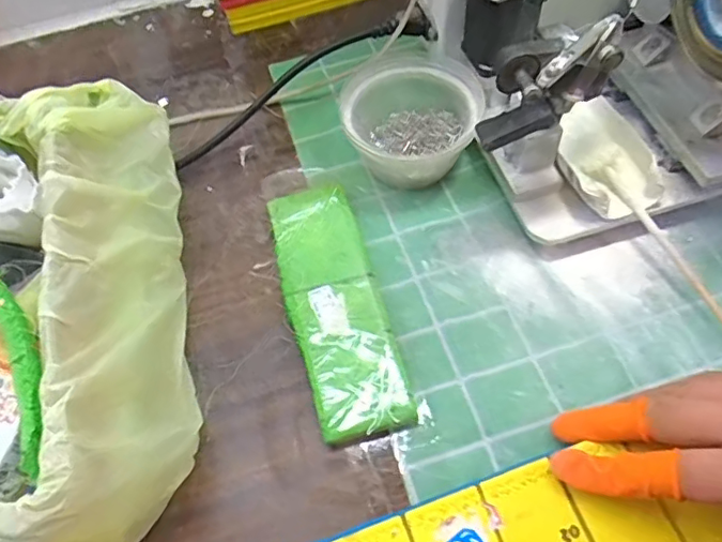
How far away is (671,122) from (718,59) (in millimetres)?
75

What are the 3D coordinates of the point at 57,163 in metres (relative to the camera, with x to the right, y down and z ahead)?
(-0.172, -0.061, 0.337)

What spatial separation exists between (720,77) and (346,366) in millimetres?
262

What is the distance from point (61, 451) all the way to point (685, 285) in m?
0.359

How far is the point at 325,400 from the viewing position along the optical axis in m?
0.346

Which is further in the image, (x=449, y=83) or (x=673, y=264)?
(x=449, y=83)

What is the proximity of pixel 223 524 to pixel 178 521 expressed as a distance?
0.082 ft

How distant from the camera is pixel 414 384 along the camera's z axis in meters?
0.354

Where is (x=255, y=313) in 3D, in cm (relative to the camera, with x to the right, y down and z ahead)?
(-7.0, 2.8, 39.5)

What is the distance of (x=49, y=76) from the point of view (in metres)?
0.540

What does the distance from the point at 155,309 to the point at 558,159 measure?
0.272m

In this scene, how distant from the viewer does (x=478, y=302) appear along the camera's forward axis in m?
0.388

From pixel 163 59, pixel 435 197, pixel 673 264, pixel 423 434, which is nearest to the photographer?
pixel 423 434

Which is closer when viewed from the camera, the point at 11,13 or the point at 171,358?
the point at 171,358

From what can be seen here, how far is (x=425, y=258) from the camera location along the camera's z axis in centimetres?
40.6

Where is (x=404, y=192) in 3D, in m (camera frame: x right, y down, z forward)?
(0.032, -0.058, 0.438)

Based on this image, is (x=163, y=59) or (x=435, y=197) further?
(x=163, y=59)

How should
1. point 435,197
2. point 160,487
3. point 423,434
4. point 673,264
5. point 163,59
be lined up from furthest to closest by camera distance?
point 163,59
point 435,197
point 673,264
point 423,434
point 160,487

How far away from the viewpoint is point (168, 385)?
344mm

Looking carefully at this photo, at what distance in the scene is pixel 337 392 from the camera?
346 mm

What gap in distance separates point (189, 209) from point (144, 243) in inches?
3.26

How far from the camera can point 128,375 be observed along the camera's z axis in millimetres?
312

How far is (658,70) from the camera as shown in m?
0.414
